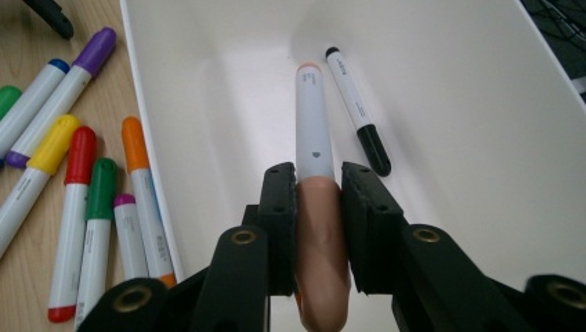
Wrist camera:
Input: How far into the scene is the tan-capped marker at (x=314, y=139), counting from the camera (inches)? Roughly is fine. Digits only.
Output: 5
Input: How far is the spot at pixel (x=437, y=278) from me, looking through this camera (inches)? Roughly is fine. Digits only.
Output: 2
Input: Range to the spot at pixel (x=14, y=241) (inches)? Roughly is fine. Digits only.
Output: 8
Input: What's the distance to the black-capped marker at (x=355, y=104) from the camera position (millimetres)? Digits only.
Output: 273
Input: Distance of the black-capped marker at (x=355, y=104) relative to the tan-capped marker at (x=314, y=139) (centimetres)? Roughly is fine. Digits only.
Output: 16
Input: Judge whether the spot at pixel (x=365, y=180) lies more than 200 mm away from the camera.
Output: No
